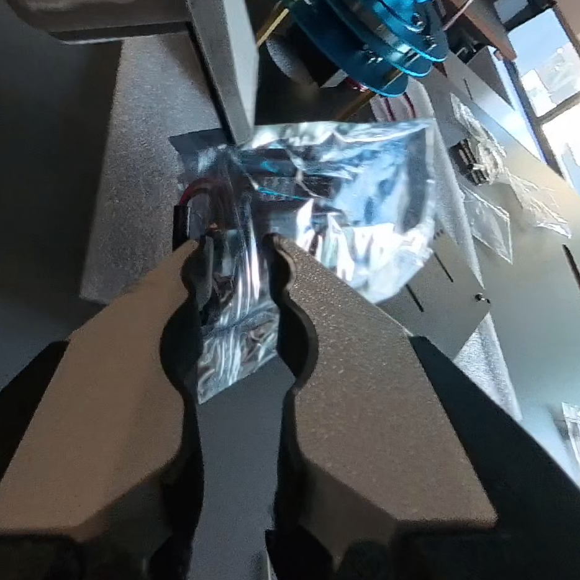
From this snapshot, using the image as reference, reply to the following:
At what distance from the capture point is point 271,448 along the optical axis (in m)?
0.189

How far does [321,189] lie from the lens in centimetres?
17.4

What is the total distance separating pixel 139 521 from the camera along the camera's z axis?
6.7 centimetres

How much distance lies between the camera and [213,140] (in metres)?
0.157

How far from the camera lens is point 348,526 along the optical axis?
0.069 m

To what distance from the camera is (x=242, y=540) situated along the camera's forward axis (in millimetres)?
166

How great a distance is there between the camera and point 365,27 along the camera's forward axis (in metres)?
0.244

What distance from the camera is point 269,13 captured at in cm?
27.6

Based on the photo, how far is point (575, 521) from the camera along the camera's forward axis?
68 millimetres
